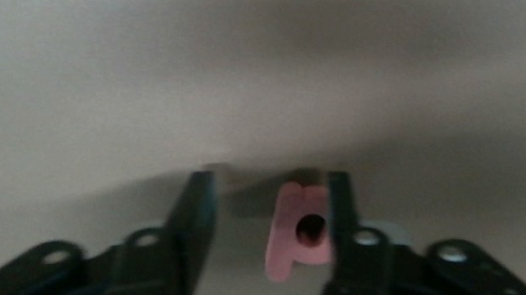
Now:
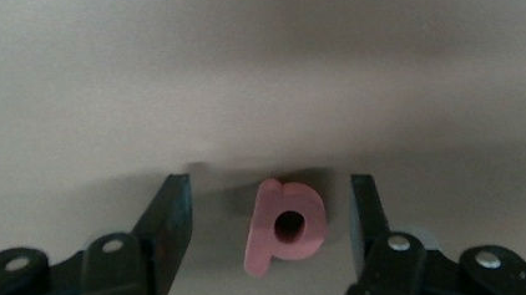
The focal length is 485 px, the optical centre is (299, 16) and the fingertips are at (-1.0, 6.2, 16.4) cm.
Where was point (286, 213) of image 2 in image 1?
[308, 216]
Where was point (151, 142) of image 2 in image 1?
[169, 145]
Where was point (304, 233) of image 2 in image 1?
[326, 236]
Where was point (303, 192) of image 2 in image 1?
[323, 195]
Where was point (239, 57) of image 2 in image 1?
[248, 58]
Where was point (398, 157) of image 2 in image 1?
[407, 157]
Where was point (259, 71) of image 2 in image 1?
[271, 75]
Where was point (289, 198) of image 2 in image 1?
[310, 201]
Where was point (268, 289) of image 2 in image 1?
[291, 293]
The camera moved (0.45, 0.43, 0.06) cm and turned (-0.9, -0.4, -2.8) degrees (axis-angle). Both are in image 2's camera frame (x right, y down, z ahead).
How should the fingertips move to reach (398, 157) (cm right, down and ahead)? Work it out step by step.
Same point in image 1: (407, 157)
Lens distortion: small
Corrected for the turn = (407, 157) rotated by (0.9, 0.4, 2.8) degrees = (403, 154)
Disparity in x = 403 - 398 = 5 px, too small to triangulate
Depth ≈ 16.5 cm
Right of the camera = (x - centre x) × depth / focal length = (398 - 299) × 16.5 / 485 = 3.4 cm
Down from the camera = (y - centre y) × depth / focal length = (157 - 16) × 16.5 / 485 = 4.8 cm
Offset = (right, down, depth) - fingertips = (3.4, 4.8, 16.5) - (-1.0, 6.2, 16.4) = (4.4, -1.4, 0.1) cm
Would closing now pinch that exact spot? maybe
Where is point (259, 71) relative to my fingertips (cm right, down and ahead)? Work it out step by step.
Same point in image 1: (271, 75)
Lens distortion: small
Corrected for the turn = (271, 75) rotated by (0.9, 0.4, 2.8) degrees = (272, 66)
Disparity in x = 272 - 259 = 13 px
Pixels from centre = 272 - 299 = -27 px
Depth = (focal length × move right - pixels from centre × move ahead) / disparity = (485 × 0.45 - (-27) × 0.06) / 13 = (218.25 - (-1.62)) / 13 = 219.87 / 13 = 16.9 cm
Right of the camera = (x - centre x) × depth / focal length = (259 - 299) × 16.9 / 485 = -1.4 cm
Down from the camera = (y - centre y) × depth / focal length = (71 - 16) × 16.9 / 485 = 1.9 cm
Offset = (right, down, depth) - fingertips = (-1.4, 1.9, 16.9) - (-1.0, 6.2, 16.4) = (-0.4, -4.3, 0.5) cm
Would closing now pinch that exact spot? no
